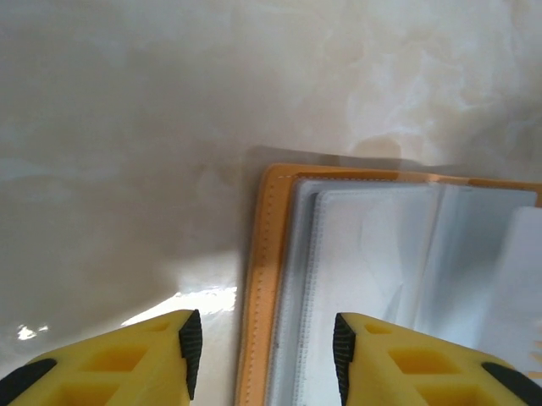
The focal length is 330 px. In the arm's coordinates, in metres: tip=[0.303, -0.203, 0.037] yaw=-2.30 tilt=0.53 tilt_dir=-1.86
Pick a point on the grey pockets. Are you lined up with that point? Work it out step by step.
Grey pockets: pixel (381, 255)
Where the gripper would land: (234, 290)
Error right in the picture ≈ 0.060 m
Error up in the picture ≈ 0.005 m
Picture right, in the arm's axes = (cos(yaw), sin(yaw)) = (cos(-2.30), sin(-2.30)) = (-0.666, -0.746)
Picture up, in the arm's axes = (-sin(yaw), cos(yaw)) = (0.746, -0.666)
Move = error right · picture right + error up · picture up = 0.060 · (-0.666, -0.746) + 0.005 · (0.746, -0.666) = (-0.036, -0.048) m
Target = tip + move = (0.303, -0.203) + (-0.036, -0.048) = (0.267, -0.251) m
Distance to move = √((-0.036)² + (-0.048)²) = 0.060 m
Lined up (within 0.02 m)? 0.060 ≥ 0.02, so no
